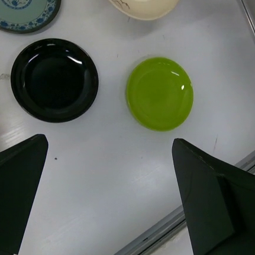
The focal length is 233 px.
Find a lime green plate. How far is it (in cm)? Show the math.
Pixel: (159, 93)
Edges: (159, 57), (159, 130)
Size in the image = 130 - 57 = 73 px
True size ≈ 15.1 cm
Depth = focal length * true size / size in the image = 233 * 15.1 / 73 = 48.2 cm
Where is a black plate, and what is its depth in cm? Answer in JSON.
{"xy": [54, 80], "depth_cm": 41.7}
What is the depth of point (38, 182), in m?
0.138
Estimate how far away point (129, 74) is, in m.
0.471
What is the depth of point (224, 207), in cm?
7.6
